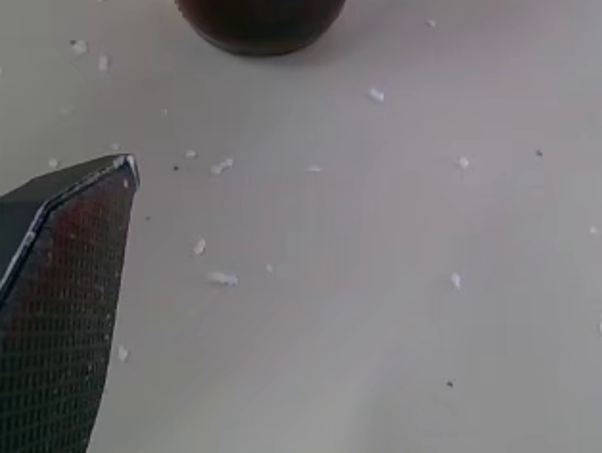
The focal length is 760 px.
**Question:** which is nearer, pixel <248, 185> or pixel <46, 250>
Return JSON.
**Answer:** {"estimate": "pixel <46, 250>"}

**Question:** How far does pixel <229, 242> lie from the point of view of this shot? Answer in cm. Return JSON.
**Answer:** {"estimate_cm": 21.5}

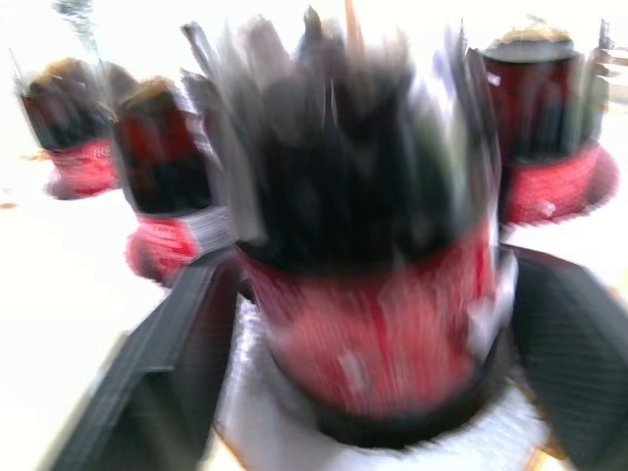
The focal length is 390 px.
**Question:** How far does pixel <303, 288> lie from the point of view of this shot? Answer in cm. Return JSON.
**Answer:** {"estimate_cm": 6.3}

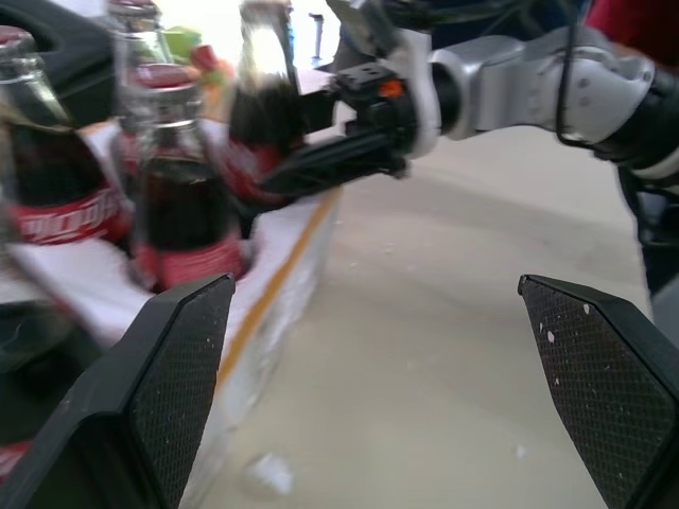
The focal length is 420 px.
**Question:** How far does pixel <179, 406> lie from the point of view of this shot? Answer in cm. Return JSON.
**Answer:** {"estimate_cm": 7.0}

